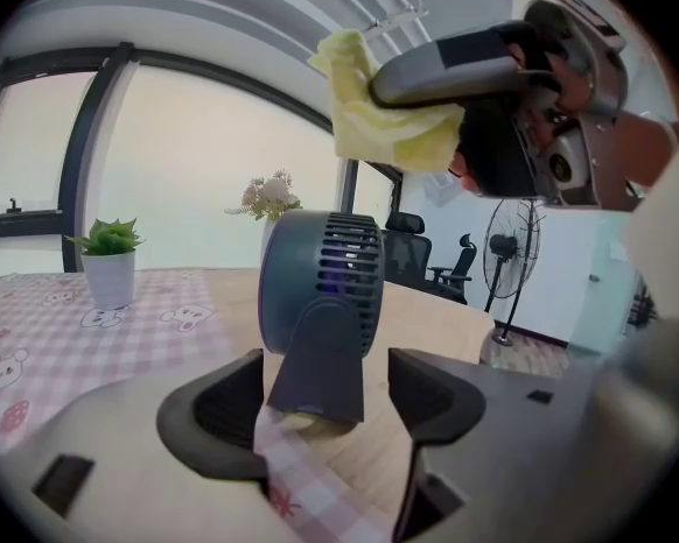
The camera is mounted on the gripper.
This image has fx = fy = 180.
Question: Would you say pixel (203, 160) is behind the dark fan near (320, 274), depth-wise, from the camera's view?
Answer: Yes

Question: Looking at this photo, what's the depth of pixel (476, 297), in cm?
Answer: 217.8 centimeters

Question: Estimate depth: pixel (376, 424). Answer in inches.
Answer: 5.3 inches

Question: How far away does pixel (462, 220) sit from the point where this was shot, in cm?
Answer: 237.9 centimeters

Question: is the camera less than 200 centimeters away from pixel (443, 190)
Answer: No

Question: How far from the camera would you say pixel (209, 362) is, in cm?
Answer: 15.9 centimeters

